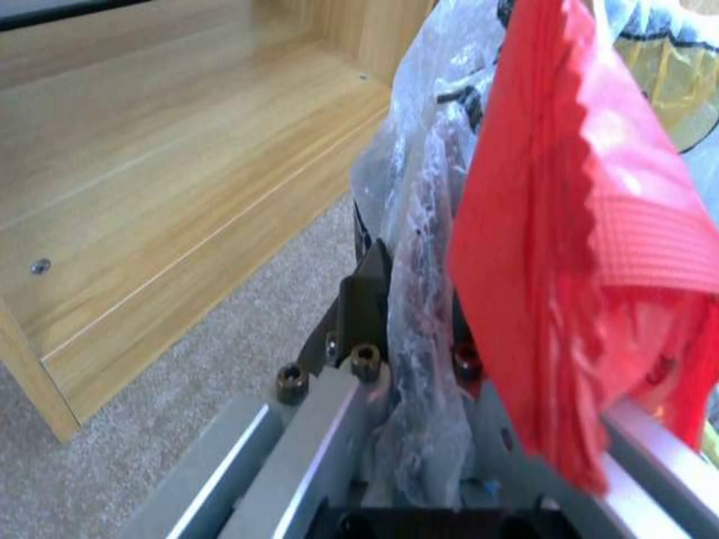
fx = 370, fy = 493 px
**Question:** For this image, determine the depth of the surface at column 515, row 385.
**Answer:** roughly 0.079 meters

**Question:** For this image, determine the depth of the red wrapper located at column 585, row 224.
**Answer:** roughly 0.068 meters

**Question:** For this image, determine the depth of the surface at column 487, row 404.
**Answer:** roughly 0.094 meters

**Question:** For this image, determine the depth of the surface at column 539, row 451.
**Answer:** roughly 0.074 meters

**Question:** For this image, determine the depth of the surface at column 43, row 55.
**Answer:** roughly 0.468 meters

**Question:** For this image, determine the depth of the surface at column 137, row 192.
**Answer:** roughly 0.375 meters

